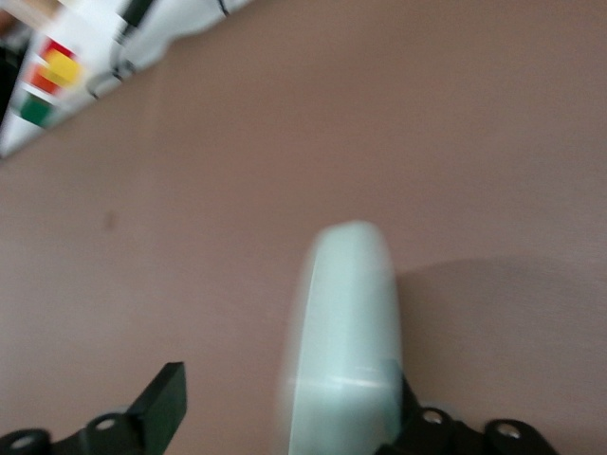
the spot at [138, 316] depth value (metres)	0.431
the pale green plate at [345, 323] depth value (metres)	0.259
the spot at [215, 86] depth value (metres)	0.478
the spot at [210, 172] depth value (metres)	0.434
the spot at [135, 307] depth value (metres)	0.440
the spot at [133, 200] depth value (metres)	0.509
